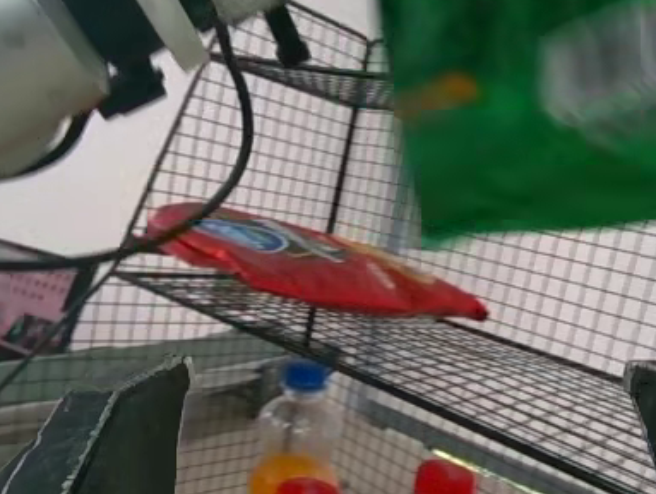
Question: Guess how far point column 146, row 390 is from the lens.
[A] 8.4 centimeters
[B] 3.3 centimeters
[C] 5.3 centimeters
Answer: [A] 8.4 centimeters

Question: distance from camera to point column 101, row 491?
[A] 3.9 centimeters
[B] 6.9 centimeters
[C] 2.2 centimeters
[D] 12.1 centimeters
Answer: [B] 6.9 centimeters

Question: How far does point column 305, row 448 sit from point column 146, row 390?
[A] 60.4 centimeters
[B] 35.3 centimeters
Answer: [B] 35.3 centimeters

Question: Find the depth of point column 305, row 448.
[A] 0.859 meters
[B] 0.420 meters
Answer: [B] 0.420 meters

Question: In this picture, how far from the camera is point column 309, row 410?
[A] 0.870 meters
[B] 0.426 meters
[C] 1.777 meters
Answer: [B] 0.426 meters

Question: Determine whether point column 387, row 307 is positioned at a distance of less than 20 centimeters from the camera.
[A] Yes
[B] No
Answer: [B] No

